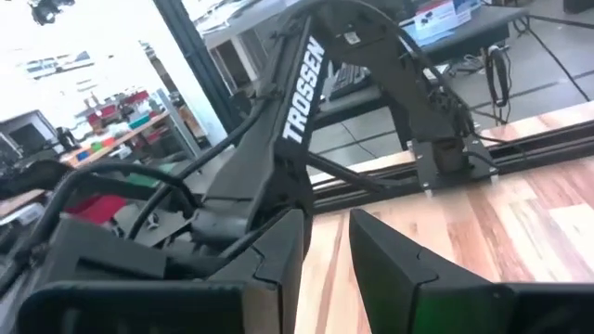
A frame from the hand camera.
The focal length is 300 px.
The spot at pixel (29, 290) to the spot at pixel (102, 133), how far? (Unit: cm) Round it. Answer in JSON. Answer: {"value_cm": 398}
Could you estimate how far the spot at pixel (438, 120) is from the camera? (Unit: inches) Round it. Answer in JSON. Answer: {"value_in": 19}
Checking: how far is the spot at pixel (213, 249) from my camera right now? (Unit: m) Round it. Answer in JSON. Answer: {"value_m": 0.19}
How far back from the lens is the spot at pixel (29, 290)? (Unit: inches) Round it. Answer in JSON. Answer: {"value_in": 5}
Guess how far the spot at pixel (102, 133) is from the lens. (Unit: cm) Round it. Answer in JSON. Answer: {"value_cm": 346}
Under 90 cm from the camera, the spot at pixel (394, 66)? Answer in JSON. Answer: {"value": true}
